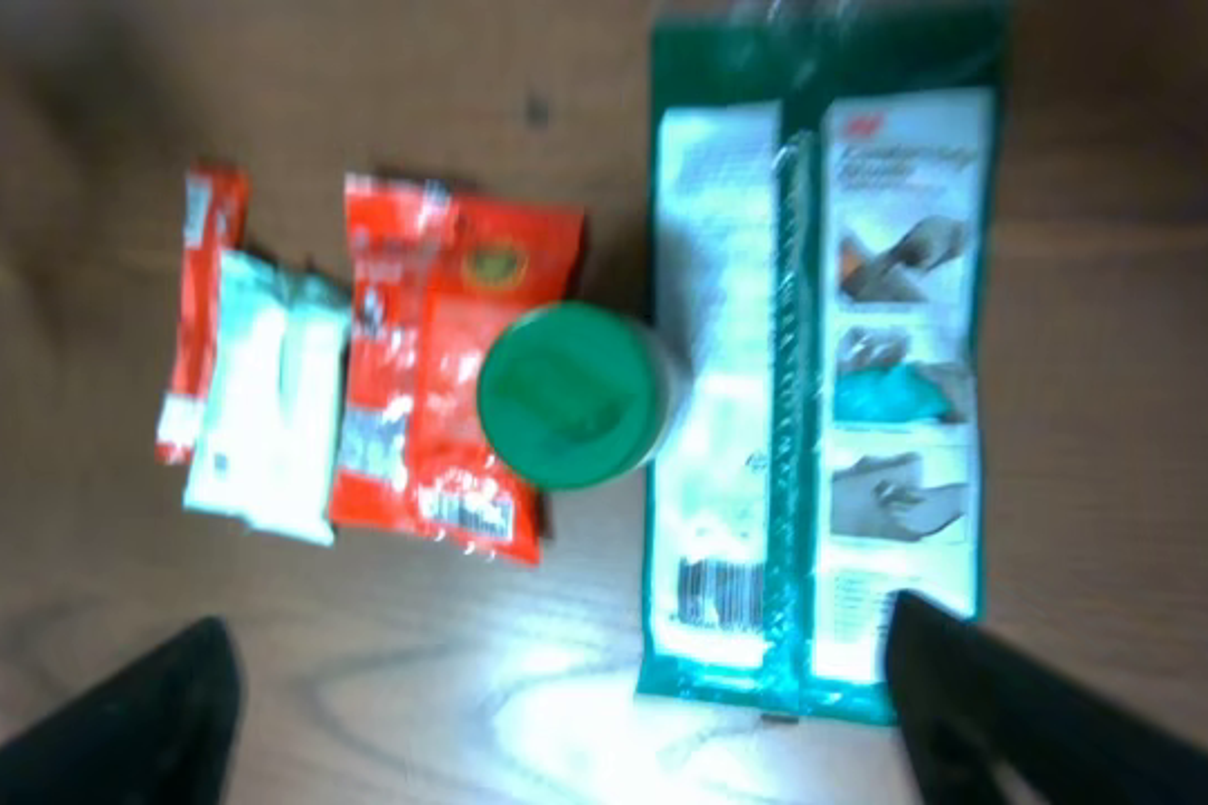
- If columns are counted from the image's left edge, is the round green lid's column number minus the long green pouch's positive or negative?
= negative
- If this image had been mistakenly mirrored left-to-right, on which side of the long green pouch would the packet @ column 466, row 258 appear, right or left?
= right
